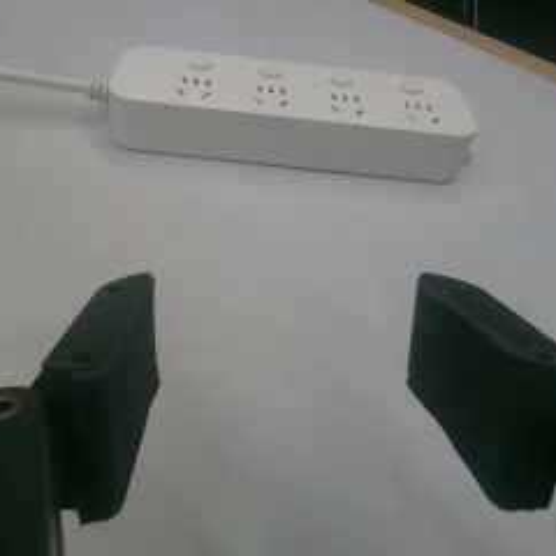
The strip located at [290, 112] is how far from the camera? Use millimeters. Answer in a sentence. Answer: In this image, the depth of the strip located at [290, 112] is roughly 264 mm.
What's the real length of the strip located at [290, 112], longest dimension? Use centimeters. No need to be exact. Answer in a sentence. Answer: Lengthwise, the strip located at [290, 112] comes in at around 19 cm.
